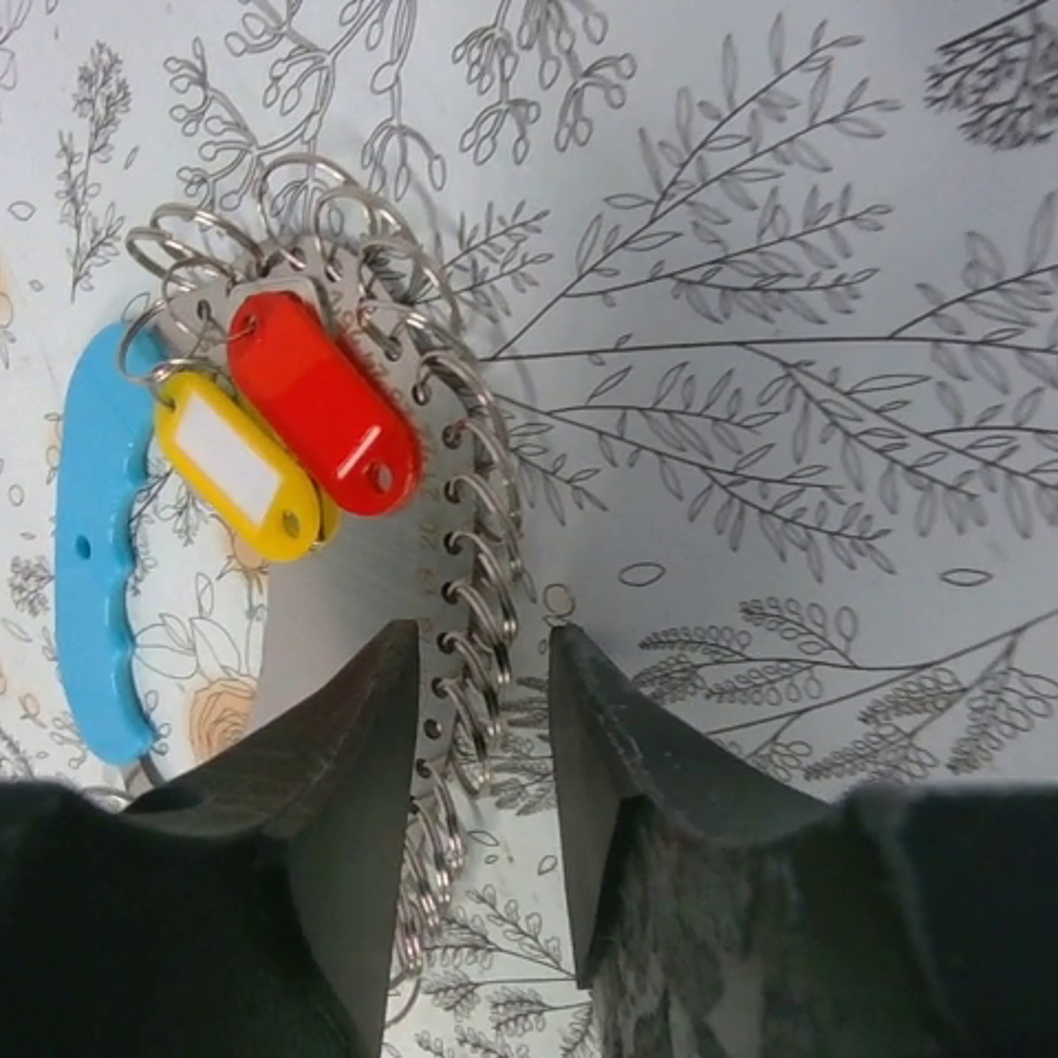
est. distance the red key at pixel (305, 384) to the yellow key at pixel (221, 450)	2.8 centimetres.
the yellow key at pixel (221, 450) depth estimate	17.5 centimetres.
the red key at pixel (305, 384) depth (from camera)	15.9 centimetres.
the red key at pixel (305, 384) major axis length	5.0 centimetres.
